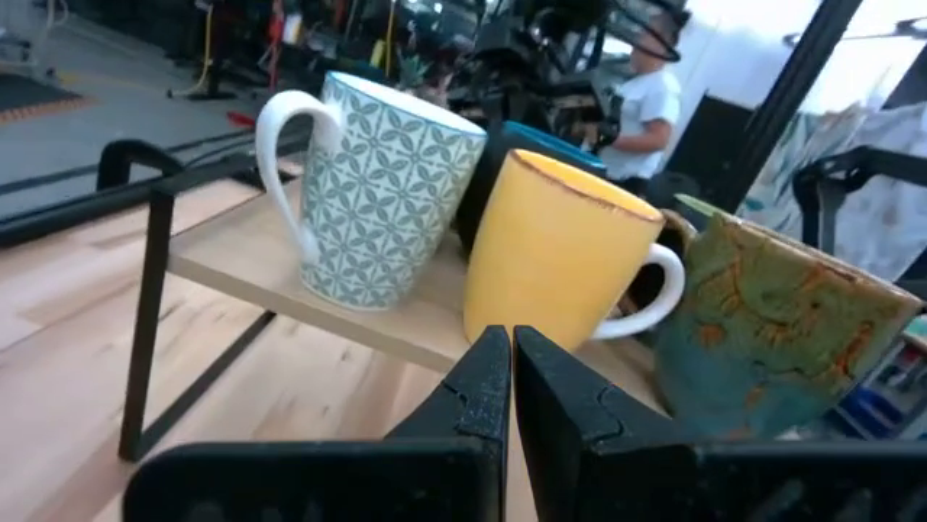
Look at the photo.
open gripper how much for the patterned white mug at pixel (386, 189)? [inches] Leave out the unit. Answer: 4.0
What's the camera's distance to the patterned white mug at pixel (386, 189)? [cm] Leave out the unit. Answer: 22.7
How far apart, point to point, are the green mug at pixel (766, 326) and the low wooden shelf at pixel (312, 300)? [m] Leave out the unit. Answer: 0.238
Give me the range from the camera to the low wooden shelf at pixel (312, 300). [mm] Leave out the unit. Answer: 259
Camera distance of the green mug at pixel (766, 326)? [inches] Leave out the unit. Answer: 9.2
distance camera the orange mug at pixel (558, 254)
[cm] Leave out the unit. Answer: 23.3
